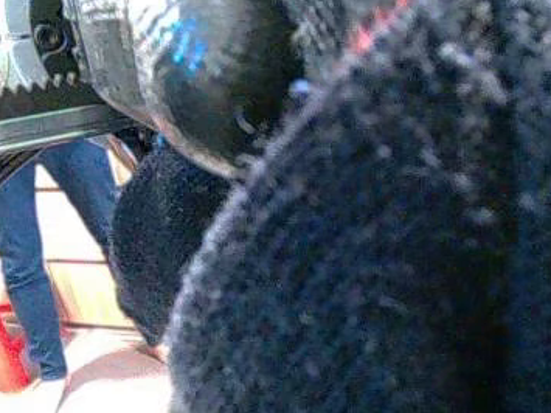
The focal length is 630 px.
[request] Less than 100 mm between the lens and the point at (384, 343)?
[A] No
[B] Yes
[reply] B
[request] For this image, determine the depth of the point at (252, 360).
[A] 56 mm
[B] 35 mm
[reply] A
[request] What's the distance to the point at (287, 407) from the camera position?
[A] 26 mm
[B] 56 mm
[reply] B
